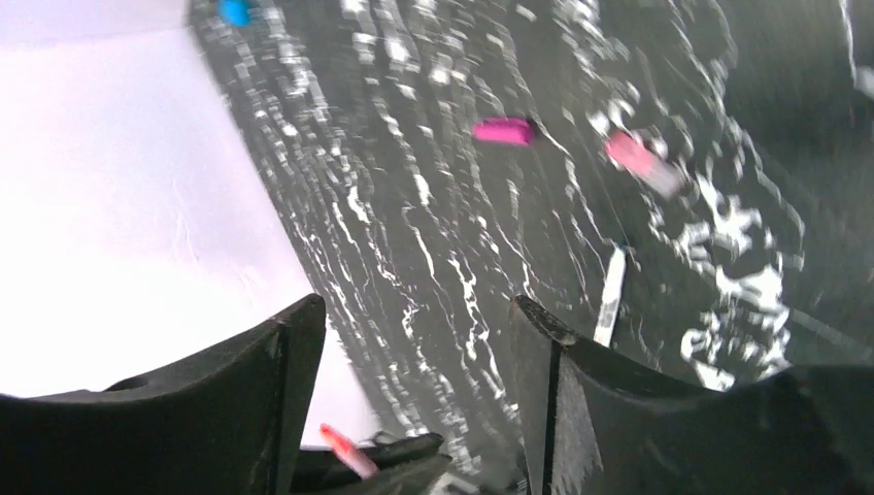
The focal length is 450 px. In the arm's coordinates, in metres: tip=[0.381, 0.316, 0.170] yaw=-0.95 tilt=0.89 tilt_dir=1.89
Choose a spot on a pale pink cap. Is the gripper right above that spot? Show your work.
Pale pink cap: pixel (639, 160)
Where the gripper would land: (642, 171)
Gap right in the image ≈ -0.002 m
Gap up in the image ≈ 0.005 m
Image right, in the arm's axes = (cos(yaw), sin(yaw)) = (cos(-0.95), sin(-0.95)) = (0.582, -0.813)
Image up, in the arm's axes = (-sin(yaw), cos(yaw)) = (0.813, 0.582)
Move = gap right × image right + gap up × image up = -0.002 × (0.582, -0.813) + 0.005 × (0.813, 0.582) = (0.003, 0.005) m
Goal = tip + move = (0.381, 0.316) + (0.003, 0.005) = (0.384, 0.321) m
Distance to move = √(0.003² + 0.005²) = 0.006 m
Lined up (within 0.02 m)? 0.006 < 0.02, so yes
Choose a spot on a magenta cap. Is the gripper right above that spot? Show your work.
Magenta cap: pixel (503, 130)
Where the gripper would land: (642, 171)
Gap right in the image ≈ -0.087 m
Gap up in the image ≈ -0.003 m
Image right, in the arm's axes = (cos(yaw), sin(yaw)) = (cos(-0.95), sin(-0.95)) = (0.582, -0.813)
Image up, in the arm's axes = (-sin(yaw), cos(yaw)) = (0.813, 0.582)
Move = gap right × image right + gap up × image up = -0.087 × (0.582, -0.813) + (-0.003) × (0.813, 0.582) = (-0.053, 0.069) m
Goal = tip + move = (0.381, 0.316) + (-0.053, 0.069) = (0.328, 0.385) m
Distance to move = √((-0.053)² + 0.069²) = 0.087 m
Lined up (within 0.02 m)? 0.087 ≥ 0.02, so no
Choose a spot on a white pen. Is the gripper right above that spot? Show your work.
White pen: pixel (611, 298)
Where the gripper would land: (642, 171)
Gap right in the image ≈ 0.006 m, after correcting for the viewing angle (in raw pixels, the point is left of the landing spot)
Gap up in the image ≈ -0.083 m
Image right, in the arm's axes = (cos(yaw), sin(yaw)) = (cos(-0.95), sin(-0.95)) = (0.582, -0.813)
Image up, in the arm's axes = (-sin(yaw), cos(yaw)) = (0.813, 0.582)
Move = gap right × image right + gap up × image up = 0.006 × (0.582, -0.813) + (-0.083) × (0.813, 0.582) = (-0.064, -0.053) m
Goal = tip + move = (0.381, 0.316) + (-0.064, -0.053) = (0.317, 0.263) m
Distance to move = √((-0.064)² + (-0.053)²) = 0.083 m
Lined up (within 0.02 m)? 0.083 ≥ 0.02, so no
